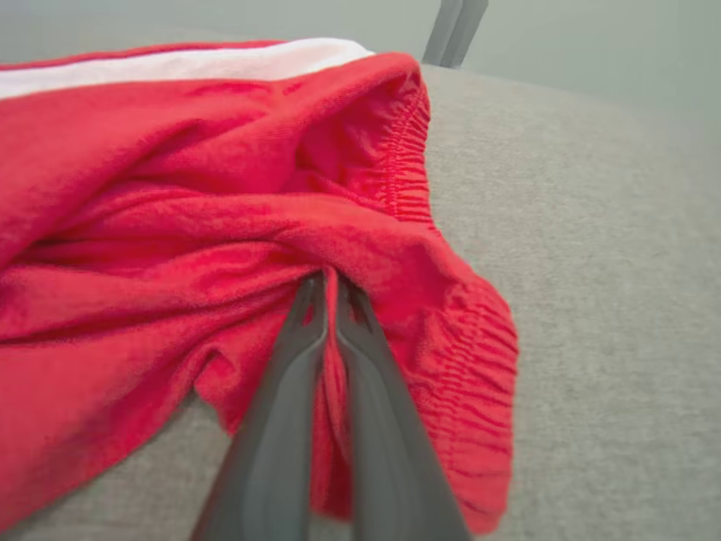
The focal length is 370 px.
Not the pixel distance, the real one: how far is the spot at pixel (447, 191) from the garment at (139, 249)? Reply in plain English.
Straight-line distance, the spot at pixel (447, 191) to the garment at (139, 249): 5.4in.
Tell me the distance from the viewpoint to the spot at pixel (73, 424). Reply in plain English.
From the lens, the spot at pixel (73, 424) is about 3.1in away.
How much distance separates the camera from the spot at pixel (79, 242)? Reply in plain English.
The z-distance from the camera to the spot at pixel (79, 242) is 3.9in.
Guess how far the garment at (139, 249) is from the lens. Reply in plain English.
The z-distance from the camera to the garment at (139, 249) is 4.1in.
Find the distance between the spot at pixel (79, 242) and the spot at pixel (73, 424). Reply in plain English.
Between the spot at pixel (79, 242) and the spot at pixel (73, 424), the distance is 2.0in.
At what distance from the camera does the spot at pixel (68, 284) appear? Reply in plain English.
The photo places the spot at pixel (68, 284) at a depth of 3.6in.
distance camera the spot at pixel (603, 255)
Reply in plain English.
From the viewpoint of this photo, the spot at pixel (603, 255) is 7.1in away.
